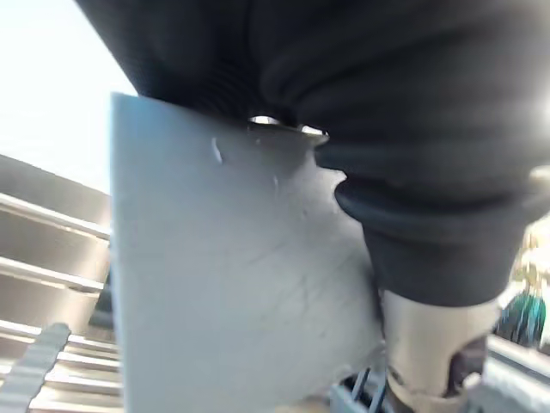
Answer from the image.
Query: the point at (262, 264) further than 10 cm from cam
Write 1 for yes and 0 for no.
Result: 0
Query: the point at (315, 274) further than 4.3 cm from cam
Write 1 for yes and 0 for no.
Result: 1
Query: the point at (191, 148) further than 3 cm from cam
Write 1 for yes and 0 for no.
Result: 1
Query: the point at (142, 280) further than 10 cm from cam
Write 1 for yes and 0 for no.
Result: 0
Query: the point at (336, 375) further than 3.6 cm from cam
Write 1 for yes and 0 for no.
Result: 1
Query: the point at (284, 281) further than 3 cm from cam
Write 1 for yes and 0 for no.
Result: 1
